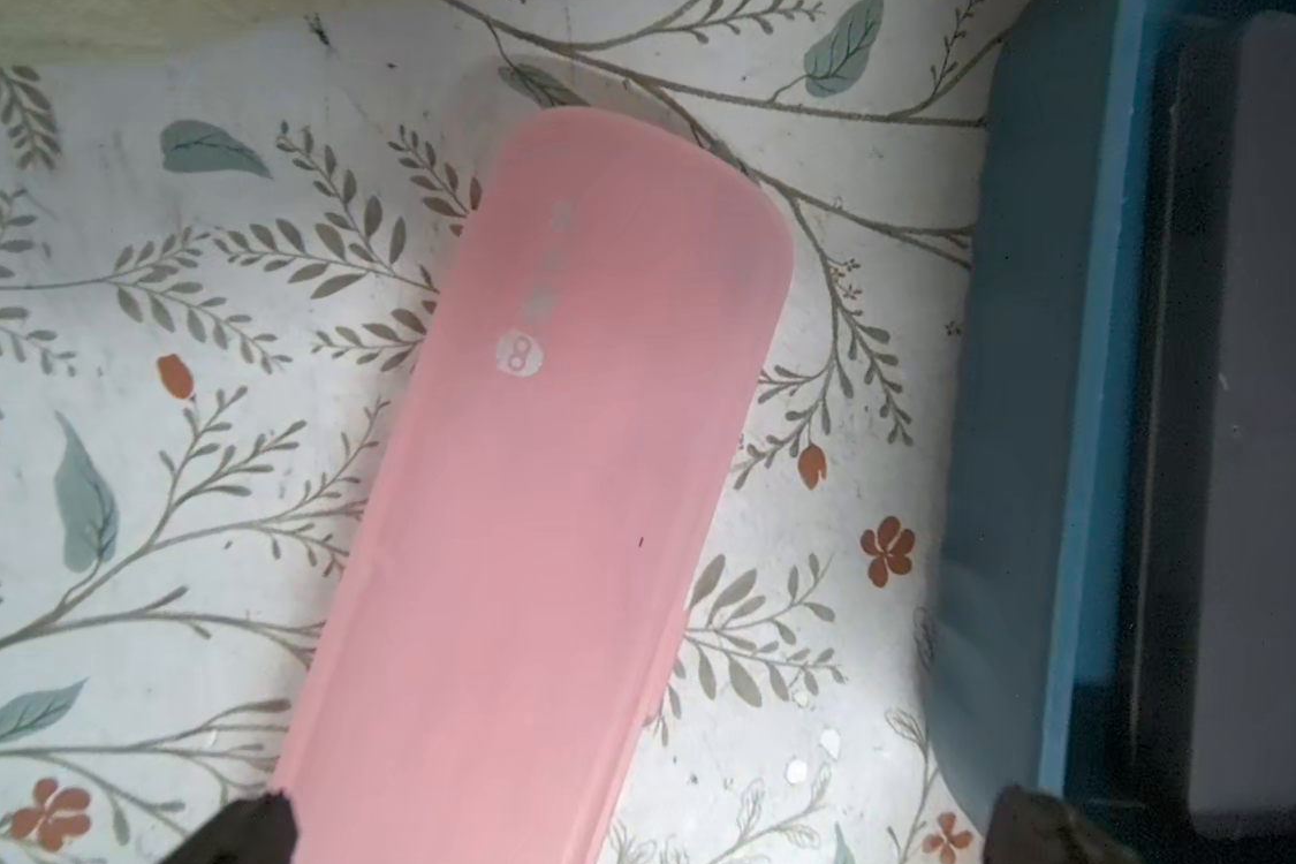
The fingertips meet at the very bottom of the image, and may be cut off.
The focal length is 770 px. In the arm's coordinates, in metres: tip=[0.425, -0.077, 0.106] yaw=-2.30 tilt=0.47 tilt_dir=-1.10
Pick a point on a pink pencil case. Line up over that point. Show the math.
Pink pencil case: at (545, 556)
Where the gripper would land: (593, 609)
Gap right in the image ≈ -0.012 m
Gap up in the image ≈ 0.012 m
Image right, in the arm's axes = (cos(yaw), sin(yaw)) = (cos(-2.30), sin(-2.30)) = (-0.666, -0.746)
Image up, in the arm's axes = (-sin(yaw), cos(yaw)) = (0.746, -0.666)
Move = gap right × image right + gap up × image up = -0.012 × (-0.666, -0.746) + 0.012 × (0.746, -0.666) = (0.017, 0.001) m
New position = tip + move = (0.425, -0.077) + (0.017, 0.001) = (0.442, -0.076) m
Distance to move = √(0.017² + 0.001²) = 0.017 m
Already lined up (within 0.02 m)? 0.017 < 0.02, so yes
